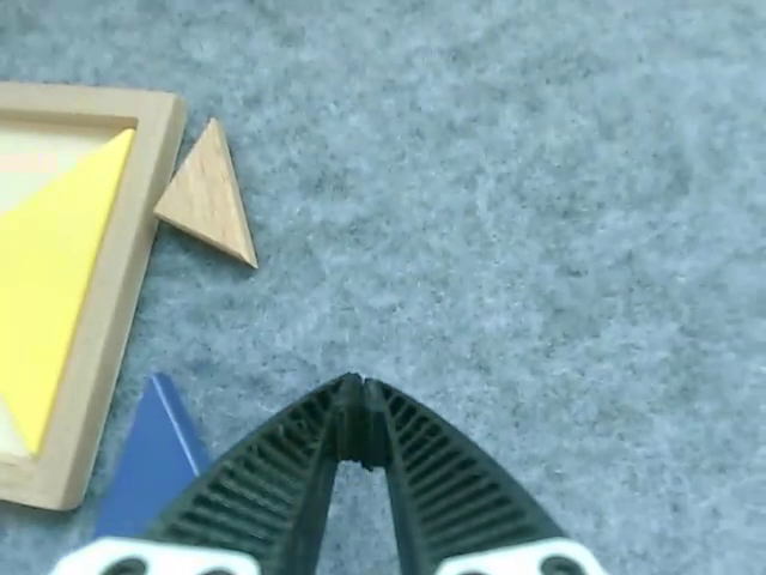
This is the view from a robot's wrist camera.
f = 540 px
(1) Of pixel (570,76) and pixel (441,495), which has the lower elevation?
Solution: Pixel (570,76).
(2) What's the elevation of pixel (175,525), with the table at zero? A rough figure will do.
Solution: 0.06 meters.
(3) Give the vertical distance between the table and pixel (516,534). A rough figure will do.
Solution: 0.06 meters.
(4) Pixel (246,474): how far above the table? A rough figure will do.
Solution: 0.05 meters.
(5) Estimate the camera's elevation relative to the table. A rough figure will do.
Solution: 0.14 meters.
